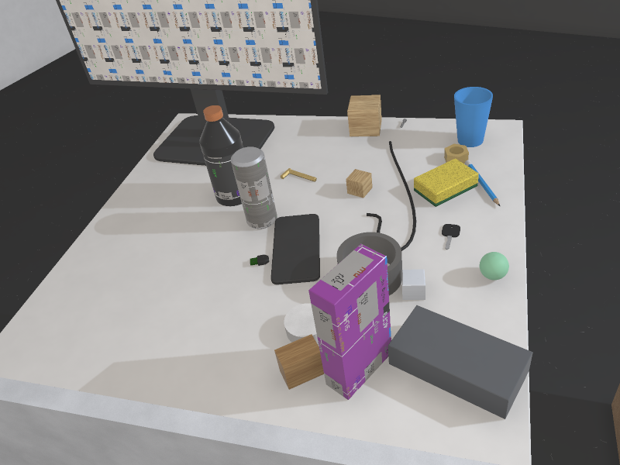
Need to know the nearer one: the phone seen at (x=296, y=249) or the cube seen at (x=364, y=115).
The phone
distance from camera to the sponge seen at (x=446, y=182)?
95 centimeters
Estimate the distance between the camera and the block seen at (x=413, y=284).
78 centimeters
Let me know the depth of pixel (x=189, y=397).
73 centimeters
What is the direct line distance between the cube seen at (x=364, y=115) and the phone seen at (x=296, y=249)?
35 centimeters
In this photo, does pixel (x=325, y=401) lie less than 52 centimeters from the point the shot was taken from? (yes/no)
No
Let me know the depth of pixel (x=322, y=464).
41 centimeters
